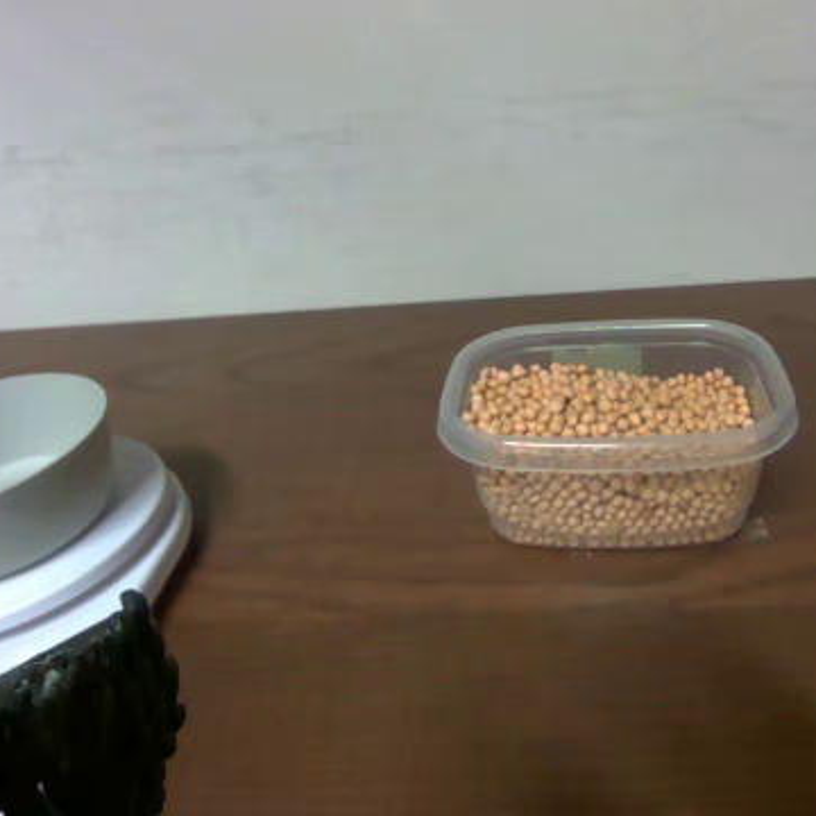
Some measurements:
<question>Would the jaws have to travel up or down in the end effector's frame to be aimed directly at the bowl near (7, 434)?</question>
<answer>down</answer>
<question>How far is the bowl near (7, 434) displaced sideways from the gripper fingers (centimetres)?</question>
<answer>left: 26.1 cm</answer>
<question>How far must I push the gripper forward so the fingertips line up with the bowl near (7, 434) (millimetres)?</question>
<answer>about 258 mm</answer>
